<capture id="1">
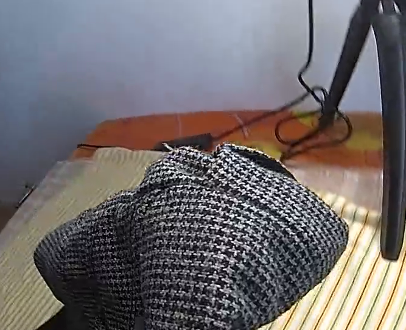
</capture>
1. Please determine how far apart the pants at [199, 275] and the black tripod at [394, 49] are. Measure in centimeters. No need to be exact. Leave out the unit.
22
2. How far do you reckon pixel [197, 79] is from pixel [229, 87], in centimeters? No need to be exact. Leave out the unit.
5
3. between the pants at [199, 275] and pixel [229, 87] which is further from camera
pixel [229, 87]
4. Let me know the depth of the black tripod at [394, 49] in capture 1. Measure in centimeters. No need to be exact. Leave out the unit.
23
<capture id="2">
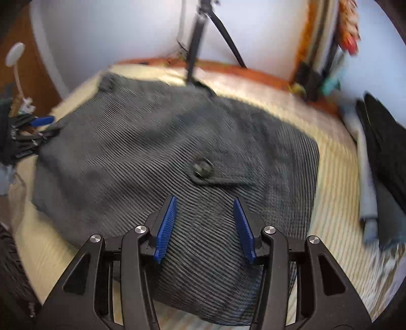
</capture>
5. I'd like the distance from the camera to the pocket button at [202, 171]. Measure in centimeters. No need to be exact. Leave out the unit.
14
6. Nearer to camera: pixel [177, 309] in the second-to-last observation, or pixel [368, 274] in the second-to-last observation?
pixel [177, 309] in the second-to-last observation
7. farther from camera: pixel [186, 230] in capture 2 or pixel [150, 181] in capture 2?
pixel [150, 181] in capture 2
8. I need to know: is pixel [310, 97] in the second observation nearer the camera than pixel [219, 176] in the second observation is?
no
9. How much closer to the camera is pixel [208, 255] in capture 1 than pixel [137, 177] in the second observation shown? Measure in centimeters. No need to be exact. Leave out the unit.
4
